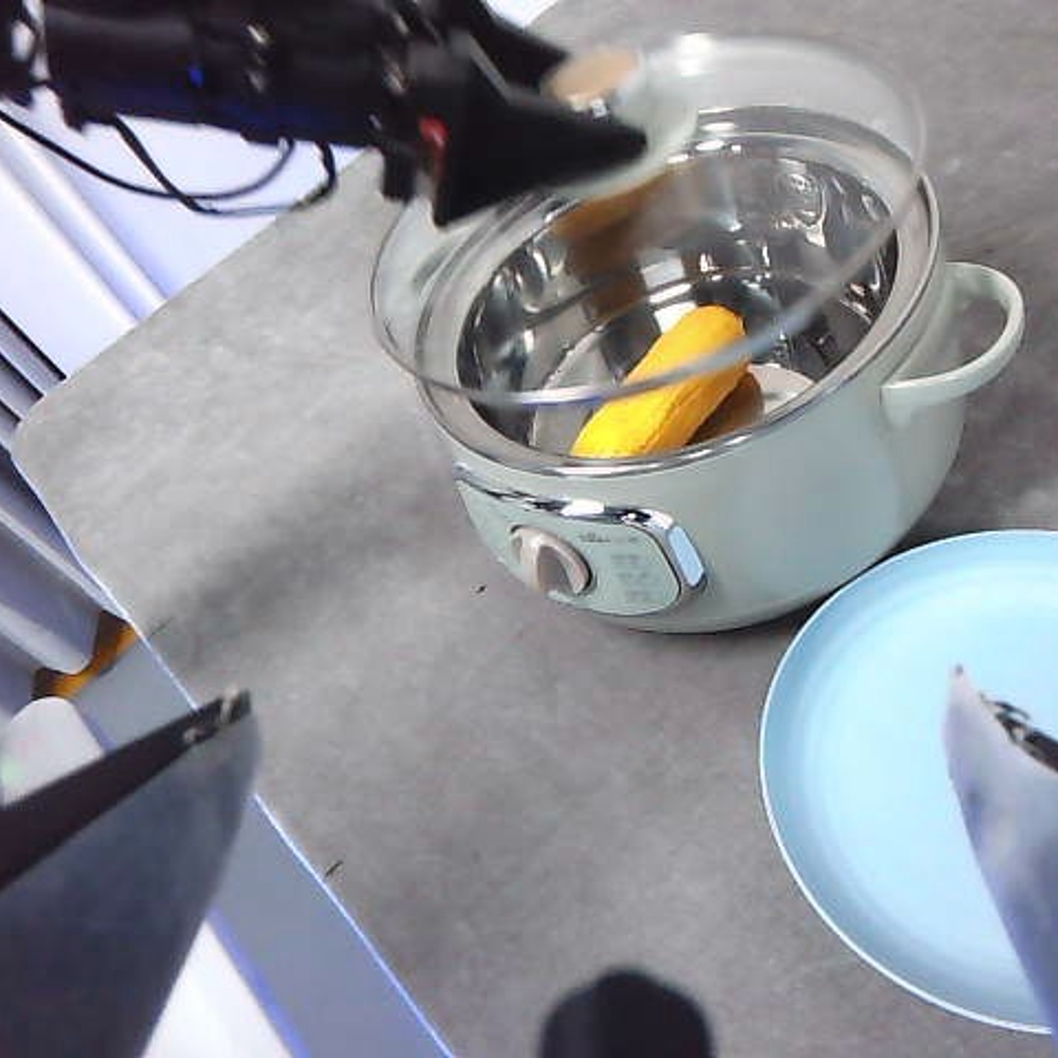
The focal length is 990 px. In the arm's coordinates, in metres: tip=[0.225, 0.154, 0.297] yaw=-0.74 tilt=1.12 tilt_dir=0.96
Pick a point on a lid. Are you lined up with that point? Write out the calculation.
Lid: pixel (770, 188)
Spot straight below the gripper: below the image
Gap right in the image: about 0.041 m
Gap up in the image: about 0.369 m
Image right, in the arm's axes = (cos(yaw), sin(yaw)) = (cos(-0.74), sin(-0.74)) = (0.738, -0.674)
Image up, in the arm's axes = (-sin(yaw), cos(yaw)) = (0.674, 0.738)
Move = gap right * image right + gap up * image up = 0.041 * (0.738, -0.674) + 0.369 * (0.674, 0.738) = (0.279, 0.245) m
Goal = tip + move = (0.225, 0.154) + (0.279, 0.245) = (0.504, 0.399) m
Distance to move = sqrt(0.279^2 + 0.245^2) = 0.371 m
Lined up (within 0.02 m)? 0.371 >= 0.02, so no
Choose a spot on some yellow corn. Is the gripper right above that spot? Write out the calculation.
Yellow corn: pixel (662, 397)
Spot straight below the gripper: below the image
Gap right in the image: about -0.023 m
Gap up in the image: about 0.281 m
Image right, in the arm's axes = (cos(yaw), sin(yaw)) = (cos(-0.74), sin(-0.74)) = (0.738, -0.674)
Image up, in the arm's axes = (-sin(yaw), cos(yaw)) = (0.674, 0.738)
Move = gap right * image right + gap up * image up = -0.023 * (0.738, -0.674) + 0.281 * (0.674, 0.738) = (0.172, 0.223) m
Goal = tip + move = (0.225, 0.154) + (0.172, 0.223) = (0.397, 0.377) m
Distance to move = sqrt(0.172^2 + 0.223^2) = 0.282 m
Lined up (within 0.02 m)? 0.282 >= 0.02, so no
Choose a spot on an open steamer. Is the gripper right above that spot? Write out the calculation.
Open steamer: pixel (770, 497)
Spot straight below the gripper: below the image
Gap right in the image: about 0.019 m
Gap up in the image: about 0.195 m
Image right, in the arm's axes = (cos(yaw), sin(yaw)) = (cos(-0.74), sin(-0.74)) = (0.738, -0.674)
Image up, in the arm's axes = (-sin(yaw), cos(yaw)) = (0.674, 0.738)
Move = gap right * image right + gap up * image up = 0.019 * (0.738, -0.674) + 0.195 * (0.674, 0.738) = (0.145, 0.131) m
Goal = tip + move = (0.225, 0.154) + (0.145, 0.131) = (0.370, 0.285) m
Distance to move = sqrt(0.145^2 + 0.131^2) = 0.195 m
Lined up (within 0.02 m)? 0.195 >= 0.02, so no
